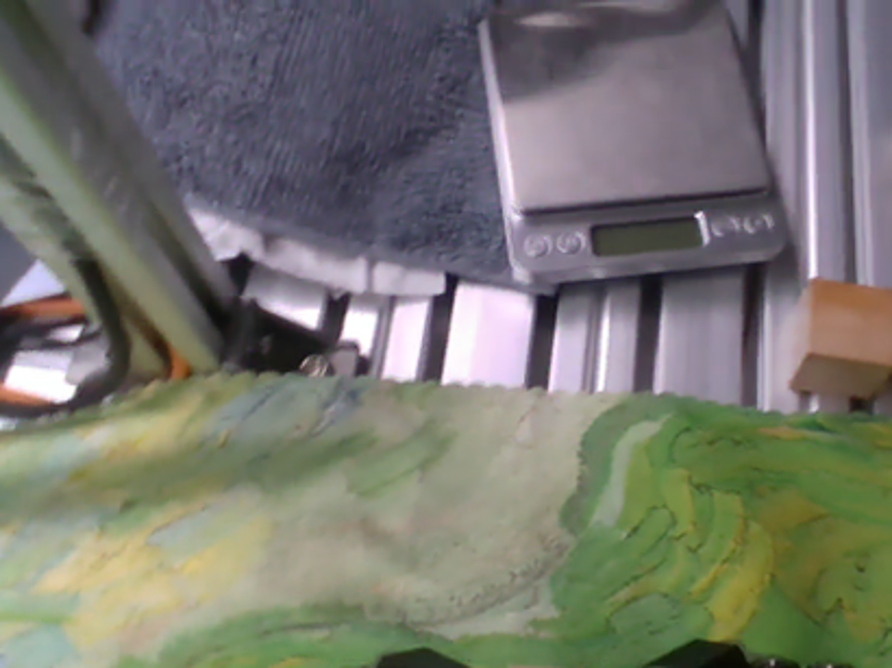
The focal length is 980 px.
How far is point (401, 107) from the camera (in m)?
0.389
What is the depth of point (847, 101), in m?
0.423
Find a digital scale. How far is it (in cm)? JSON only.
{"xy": [638, 188], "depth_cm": 37.3}
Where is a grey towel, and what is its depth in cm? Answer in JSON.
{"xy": [307, 99], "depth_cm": 37.2}
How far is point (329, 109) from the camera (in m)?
0.375
